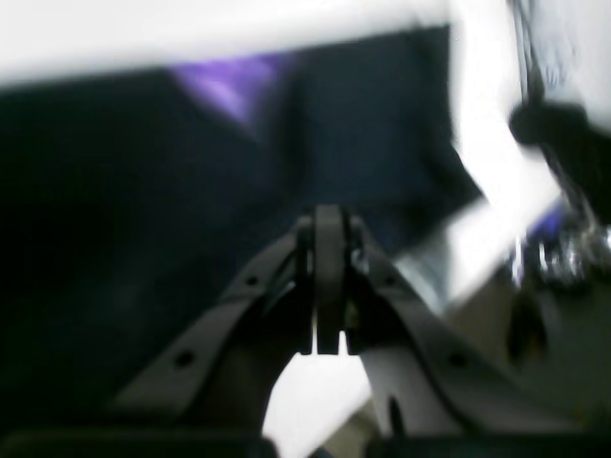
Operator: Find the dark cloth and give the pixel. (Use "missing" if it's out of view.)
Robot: (101, 209)
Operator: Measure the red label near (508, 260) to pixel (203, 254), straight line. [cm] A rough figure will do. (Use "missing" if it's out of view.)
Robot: missing
